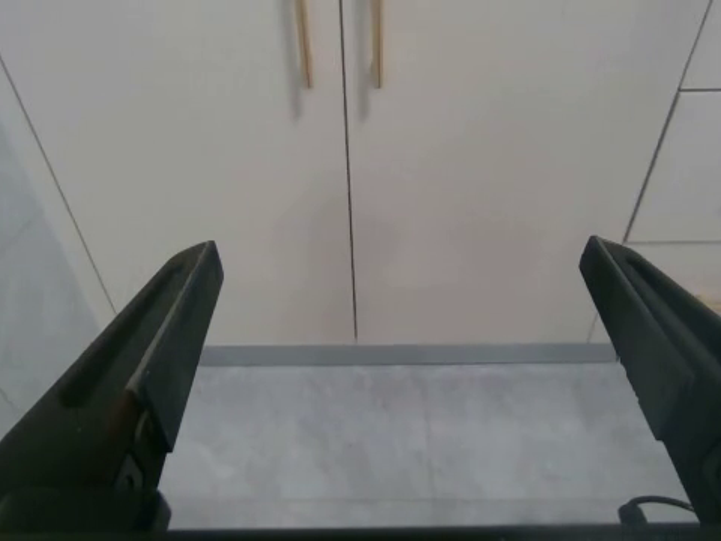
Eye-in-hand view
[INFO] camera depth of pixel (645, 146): 61.8 cm.
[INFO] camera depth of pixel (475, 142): 61.7 cm.
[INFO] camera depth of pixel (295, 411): 86.7 cm.
